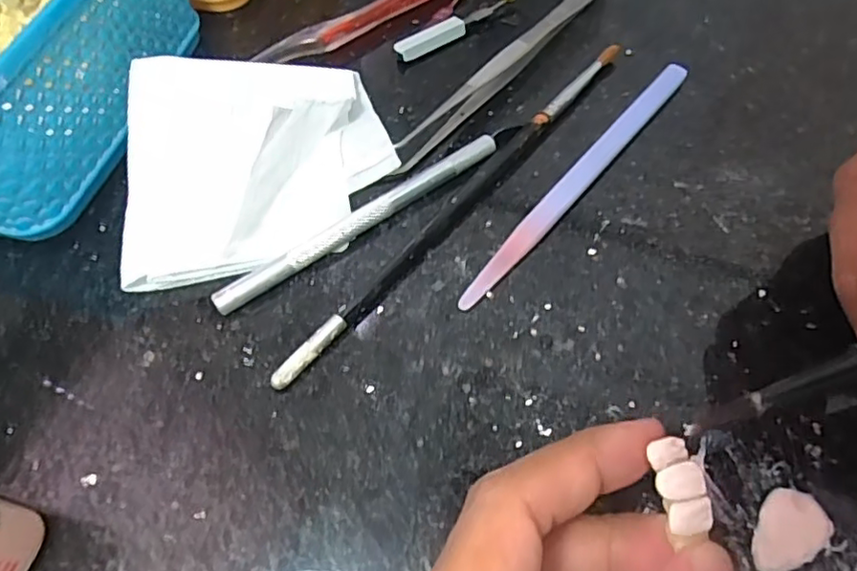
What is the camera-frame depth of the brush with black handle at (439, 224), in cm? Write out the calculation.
Edge pixels: (273, 390), (621, 49)
Actual size across the view ≈ 17.9 cm
Size in the image = √((621 − 273)² + (390 − 49)²) = 487 px
Focal length ≈ 610 px
Distance from the camera = focal length × actual size / size in the image = 610 × 17.9 / 487 = 22.4 cm
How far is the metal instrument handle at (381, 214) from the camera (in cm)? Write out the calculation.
Edge pixels: (214, 308), (518, 128)
Actual size across the view ≈ 12.8 cm
Size in the image = √((518 − 214)² + (308 − 128)²) = 353 px
Distance from the camera = focal length × actual size / size in the image = 610 × 12.8 / 353 = 22.1 cm
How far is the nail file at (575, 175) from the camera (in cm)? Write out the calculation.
Edge pixels: (682, 66), (458, 309)
Actual size across the view ≈ 12.4 cm
Size in the image = √((682 − 458)² + (309 − 66)²) = 330 px
Distance from the camera = focal length × actual size / size in the image = 610 × 12.4 / 330 = 22.9 cm
